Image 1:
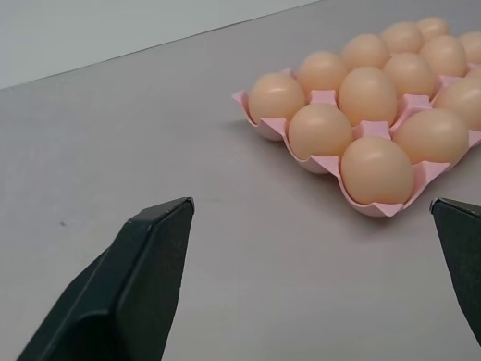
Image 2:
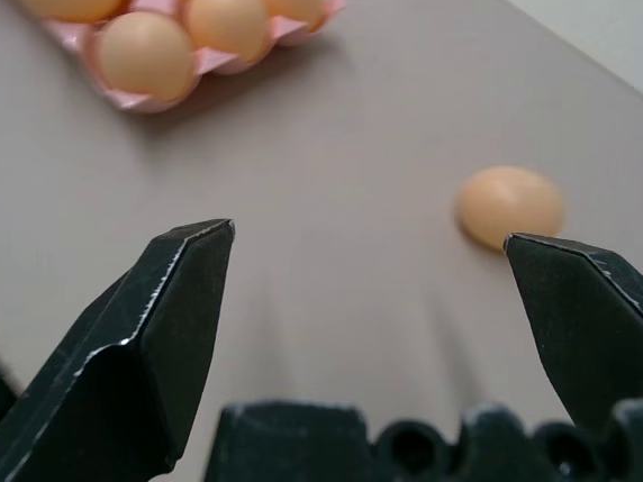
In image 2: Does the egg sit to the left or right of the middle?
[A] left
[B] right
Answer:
A
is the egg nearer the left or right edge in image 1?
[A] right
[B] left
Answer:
A
